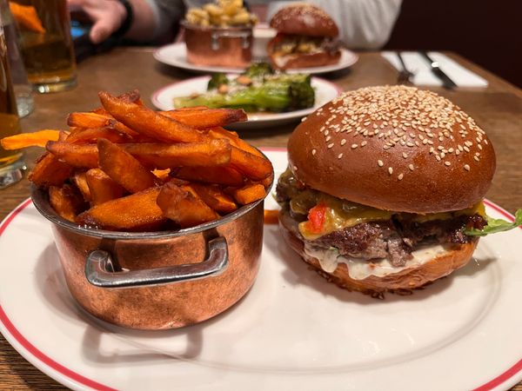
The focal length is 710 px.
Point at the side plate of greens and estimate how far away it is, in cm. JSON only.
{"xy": [252, 96], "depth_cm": 64.9}
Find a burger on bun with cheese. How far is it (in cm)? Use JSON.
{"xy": [386, 188], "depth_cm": 39.1}
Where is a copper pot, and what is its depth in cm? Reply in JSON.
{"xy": [158, 268], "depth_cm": 32.3}
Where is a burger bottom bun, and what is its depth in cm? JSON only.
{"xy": [385, 281], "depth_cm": 40.0}
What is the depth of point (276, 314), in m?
0.389
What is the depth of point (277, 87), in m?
0.652
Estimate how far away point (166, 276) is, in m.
0.319
